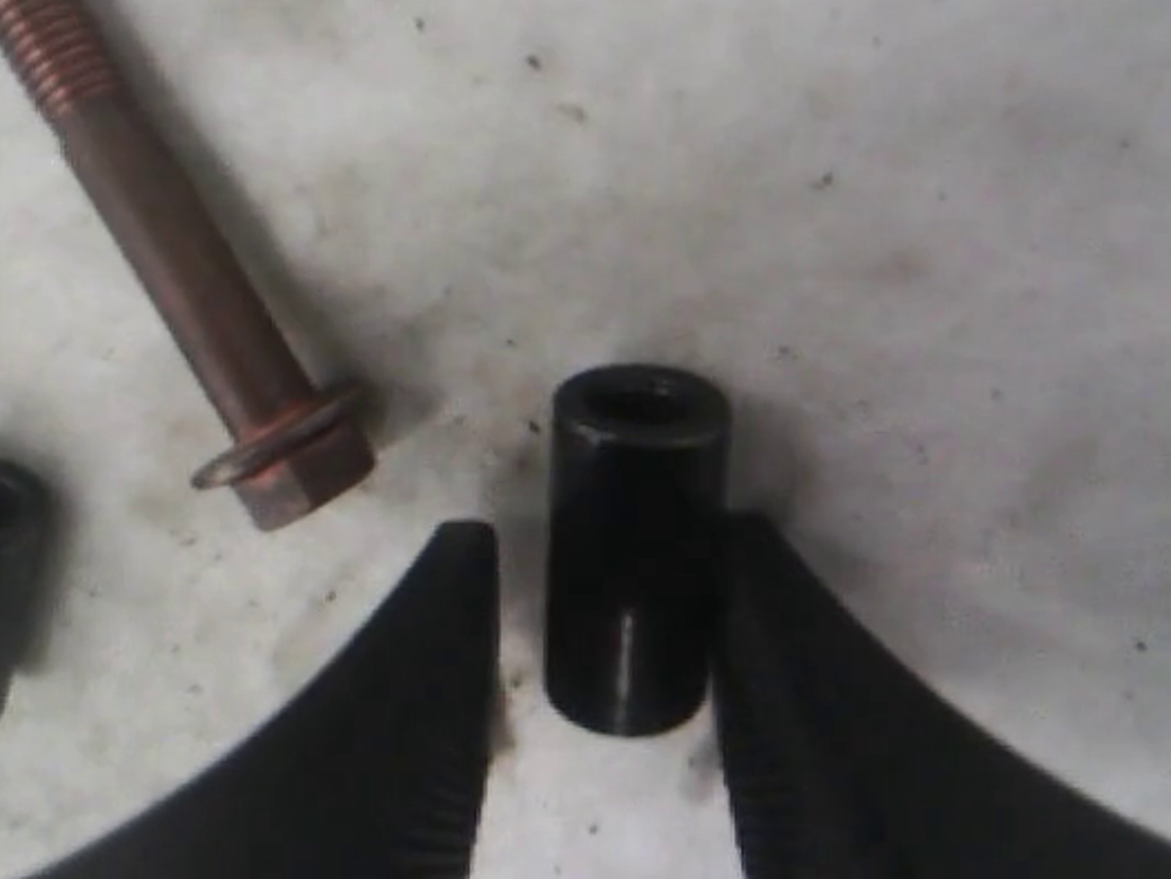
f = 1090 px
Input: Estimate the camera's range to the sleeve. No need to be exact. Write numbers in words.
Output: ten centimetres
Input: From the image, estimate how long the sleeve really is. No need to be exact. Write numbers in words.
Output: four centimetres
